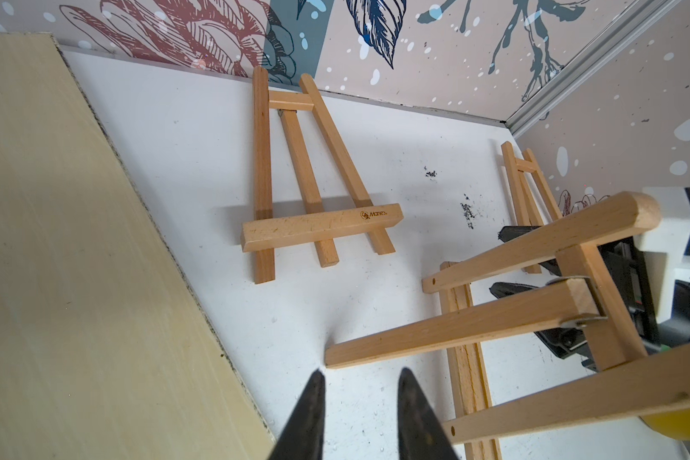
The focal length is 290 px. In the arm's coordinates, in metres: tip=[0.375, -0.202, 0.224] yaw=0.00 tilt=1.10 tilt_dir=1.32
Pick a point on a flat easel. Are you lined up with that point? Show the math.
Flat easel: at (320, 230)
Going straight down, the gripper lands at: (259, 403)
Gap right in the picture: about 0.030 m
Gap up in the picture: about 0.147 m
Picture right, in the arm's axes = (cos(yaw), sin(yaw)) = (cos(0.00), sin(0.00)) = (1.000, 0.000)
Picture up, in the arm's axes = (-sin(yaw), cos(yaw)) = (0.000, 1.000)
Move = gap right * picture right + gap up * picture up = 0.030 * (1.000, 0.000) + 0.147 * (0.000, 1.000) = (0.030, 0.147) m
New position = tip + move = (0.375, -0.202) + (0.030, 0.147) = (0.405, -0.055) m
Distance to move = sqrt(0.030^2 + 0.147^2) = 0.150 m
Lined up (within 0.02 m)? 0.150 >= 0.02, so no
